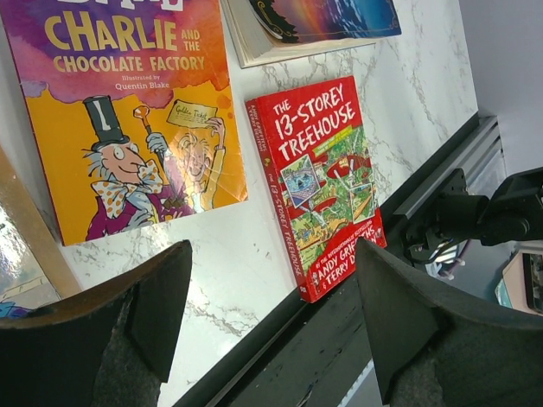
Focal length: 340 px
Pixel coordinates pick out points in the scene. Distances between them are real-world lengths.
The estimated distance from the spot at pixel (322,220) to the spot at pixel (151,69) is 19.8 cm.
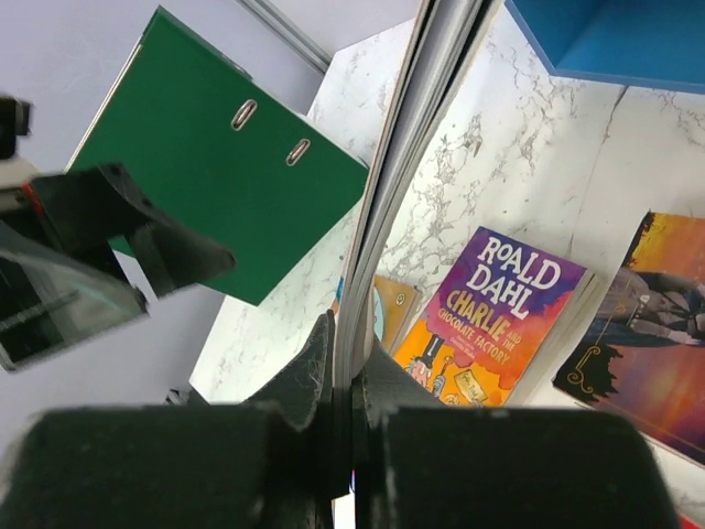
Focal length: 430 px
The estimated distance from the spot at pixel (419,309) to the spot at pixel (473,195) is 13.4 cm.
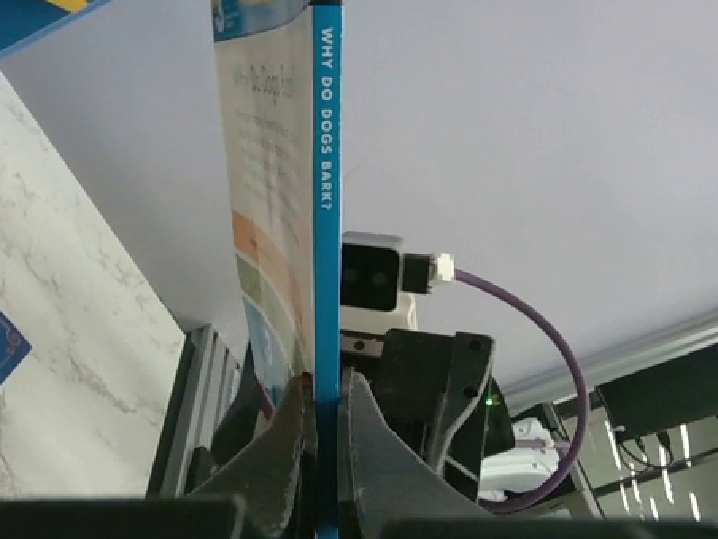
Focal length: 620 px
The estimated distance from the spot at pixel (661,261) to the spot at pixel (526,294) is 17.7 cm.
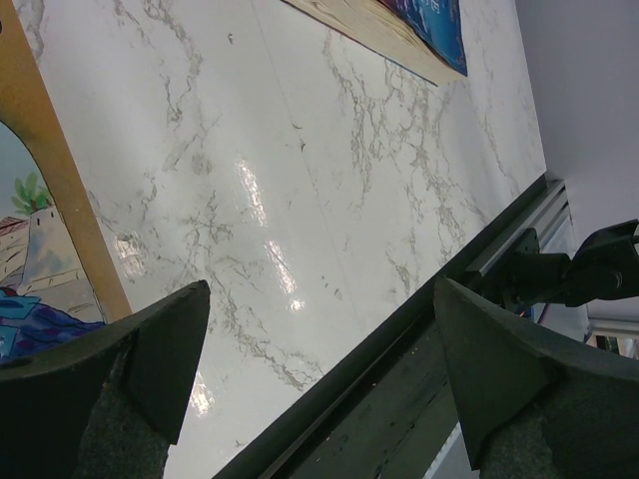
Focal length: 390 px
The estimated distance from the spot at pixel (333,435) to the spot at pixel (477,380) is 21.2 cm.
